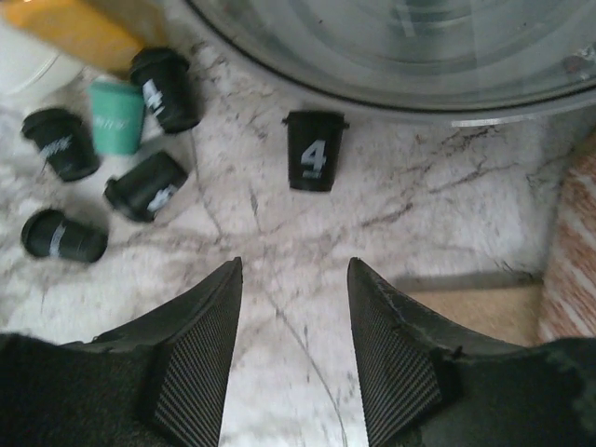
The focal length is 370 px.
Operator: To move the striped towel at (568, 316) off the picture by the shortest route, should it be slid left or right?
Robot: Right.
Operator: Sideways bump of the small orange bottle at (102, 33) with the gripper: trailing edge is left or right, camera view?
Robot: Right.
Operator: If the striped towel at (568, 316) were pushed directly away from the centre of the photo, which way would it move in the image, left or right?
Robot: Right.
